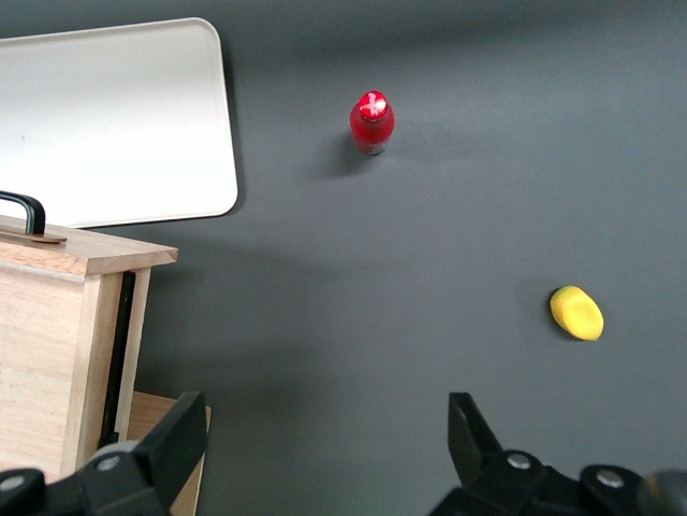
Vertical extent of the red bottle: 19.3 cm
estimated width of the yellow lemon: 5.6 cm
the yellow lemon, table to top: 3.7 cm
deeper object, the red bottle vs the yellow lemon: the yellow lemon
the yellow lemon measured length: 8.2 cm
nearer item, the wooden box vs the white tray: the wooden box
